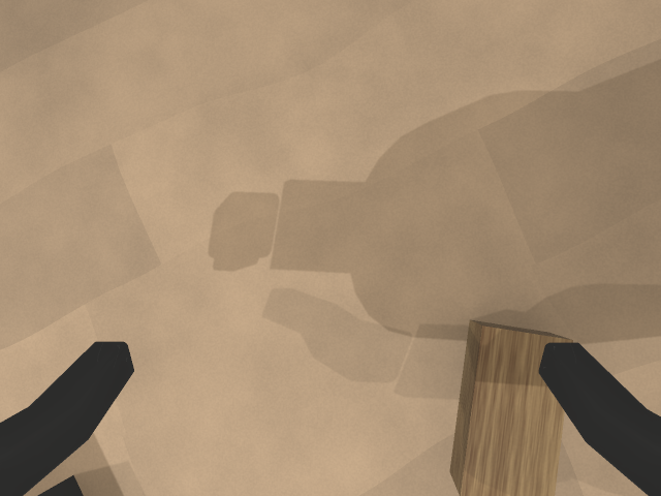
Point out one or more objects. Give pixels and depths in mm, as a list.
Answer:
- block (506, 415): 122 mm

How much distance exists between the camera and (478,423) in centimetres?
12.3

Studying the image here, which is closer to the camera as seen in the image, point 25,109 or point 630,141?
point 630,141

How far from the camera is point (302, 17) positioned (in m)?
0.153

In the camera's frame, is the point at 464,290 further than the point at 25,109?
No

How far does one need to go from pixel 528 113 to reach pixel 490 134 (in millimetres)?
15

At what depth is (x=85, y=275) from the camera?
0.155m

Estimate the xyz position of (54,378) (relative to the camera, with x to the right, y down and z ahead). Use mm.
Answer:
(-107, 50, 154)

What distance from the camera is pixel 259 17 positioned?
6.10 inches

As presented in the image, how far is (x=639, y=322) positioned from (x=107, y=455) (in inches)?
7.73

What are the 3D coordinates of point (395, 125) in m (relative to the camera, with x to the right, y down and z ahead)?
(0.024, -0.045, 0.147)

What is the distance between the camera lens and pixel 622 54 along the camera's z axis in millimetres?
141

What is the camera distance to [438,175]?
5.70 inches

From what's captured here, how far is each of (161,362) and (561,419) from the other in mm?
137

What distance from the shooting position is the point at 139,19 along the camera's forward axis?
0.160 meters

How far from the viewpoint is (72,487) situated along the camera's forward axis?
0.148 metres

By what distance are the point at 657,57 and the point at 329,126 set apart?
11.8 cm
